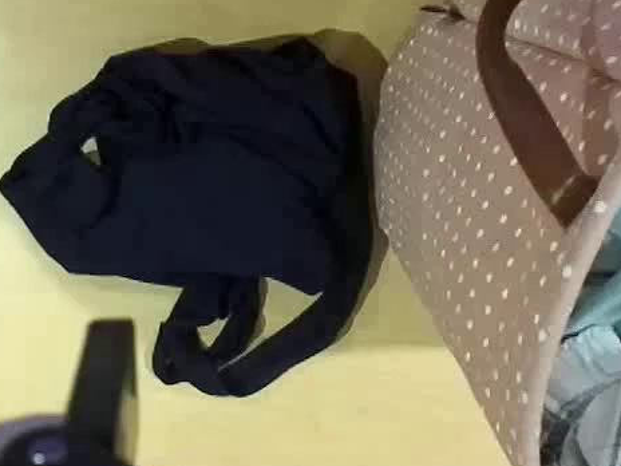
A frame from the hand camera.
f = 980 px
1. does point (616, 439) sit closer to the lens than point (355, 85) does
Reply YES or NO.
YES
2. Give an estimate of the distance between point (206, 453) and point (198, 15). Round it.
15 inches
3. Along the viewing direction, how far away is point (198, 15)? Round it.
32 inches
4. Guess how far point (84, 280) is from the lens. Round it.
34 inches
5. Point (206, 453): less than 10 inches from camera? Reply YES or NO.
NO
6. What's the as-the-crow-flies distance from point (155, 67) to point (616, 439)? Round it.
18 inches
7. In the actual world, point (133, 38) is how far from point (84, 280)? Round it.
8 inches
